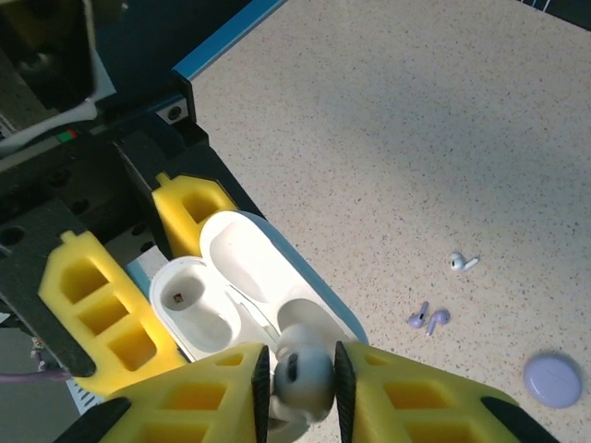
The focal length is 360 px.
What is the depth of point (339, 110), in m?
0.558
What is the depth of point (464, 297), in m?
0.420
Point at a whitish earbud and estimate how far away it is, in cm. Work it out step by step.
Location: (458, 263)
Endpoints: (450, 259), (473, 266)
Span in pixels = sqrt((473 - 450)^2 + (266 - 259)^2) = 24 px
Real span ≈ 2.7 cm
Depth = focal length * real span / span in pixels = 360 * 2.7 / 24 = 40.5 cm
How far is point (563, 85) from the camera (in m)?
0.487
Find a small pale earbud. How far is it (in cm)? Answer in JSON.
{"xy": [441, 316], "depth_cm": 40.8}
